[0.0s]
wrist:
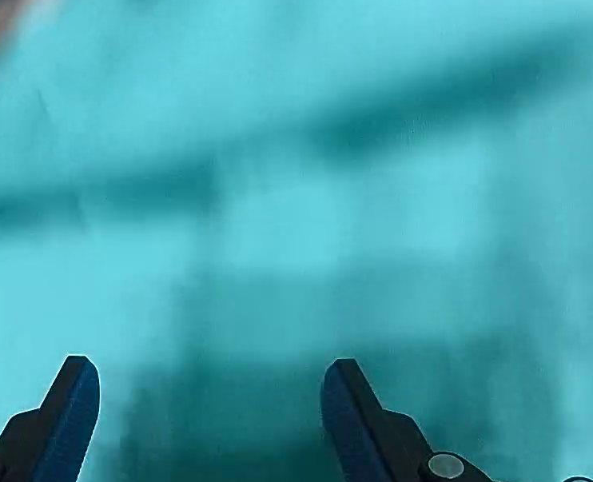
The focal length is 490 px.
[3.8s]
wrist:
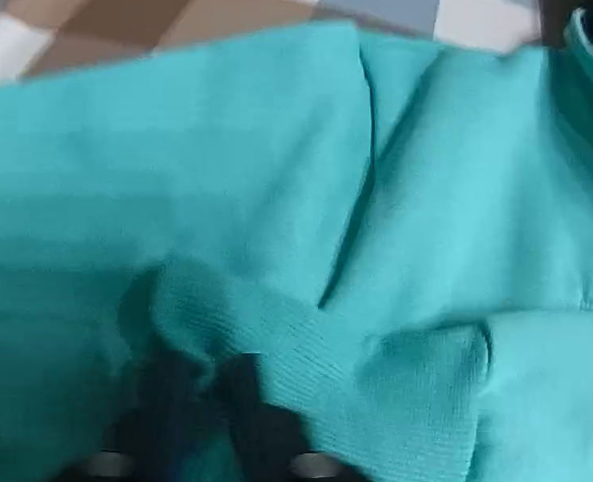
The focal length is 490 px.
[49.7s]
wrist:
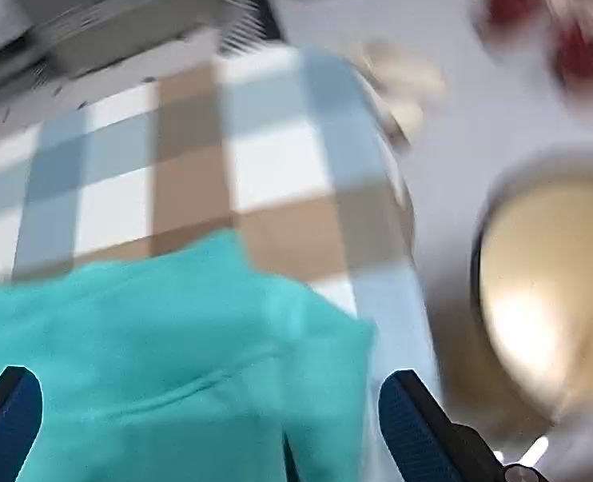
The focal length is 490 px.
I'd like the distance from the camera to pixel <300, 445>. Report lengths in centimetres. roughly 19.4 cm
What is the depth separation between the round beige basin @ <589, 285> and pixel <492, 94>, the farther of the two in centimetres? roughly 42.4 cm
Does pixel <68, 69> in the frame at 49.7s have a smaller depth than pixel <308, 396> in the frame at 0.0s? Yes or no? no
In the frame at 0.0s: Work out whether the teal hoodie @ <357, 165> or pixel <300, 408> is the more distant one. the teal hoodie @ <357, 165>
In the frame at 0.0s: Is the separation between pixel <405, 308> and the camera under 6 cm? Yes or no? no
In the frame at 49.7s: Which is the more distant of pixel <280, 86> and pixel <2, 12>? pixel <2, 12>
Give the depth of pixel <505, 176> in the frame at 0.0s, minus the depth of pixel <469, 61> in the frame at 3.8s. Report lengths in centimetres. -4.6 cm
